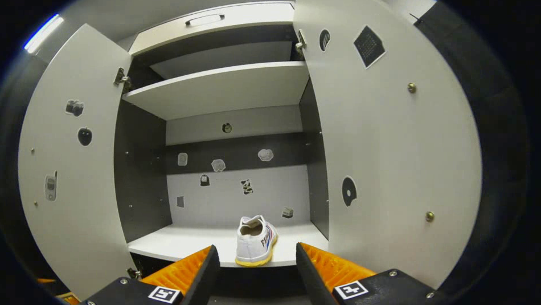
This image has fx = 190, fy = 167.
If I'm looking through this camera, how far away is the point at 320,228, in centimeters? 44.0 centimeters
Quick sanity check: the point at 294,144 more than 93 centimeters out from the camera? no
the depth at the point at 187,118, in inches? 23.9 inches
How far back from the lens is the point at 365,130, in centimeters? 17.7 centimeters
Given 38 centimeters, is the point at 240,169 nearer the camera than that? no
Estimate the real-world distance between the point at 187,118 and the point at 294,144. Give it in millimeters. 401 millimeters
